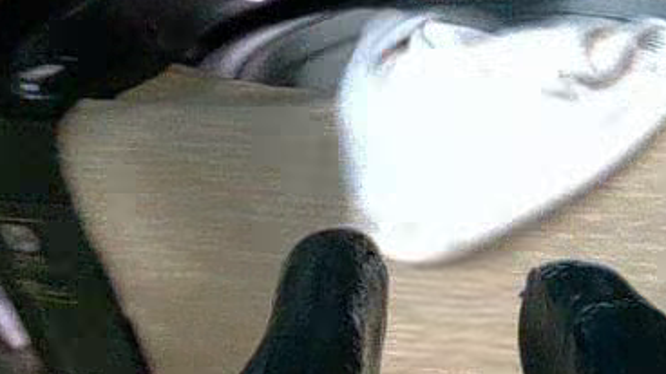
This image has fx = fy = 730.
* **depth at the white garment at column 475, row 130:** 32.0 cm
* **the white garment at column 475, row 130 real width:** 8.7 cm
